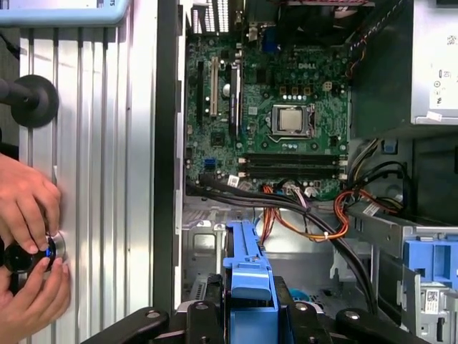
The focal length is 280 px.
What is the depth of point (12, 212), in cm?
38.3
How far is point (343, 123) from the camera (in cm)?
42.8
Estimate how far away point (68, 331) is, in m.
0.454
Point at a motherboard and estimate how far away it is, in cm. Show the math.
Position in the image: (268, 107)
Endpoints: (263, 183), (270, 39)
Apparent size = sqrt((270 - 263)^2 + (183 - 39)^2) = 144 px
Actual size ≈ 21.1 cm
Depth = focal length * actual size / apparent size = 280 * 21.1 / 144 = 41.0 cm
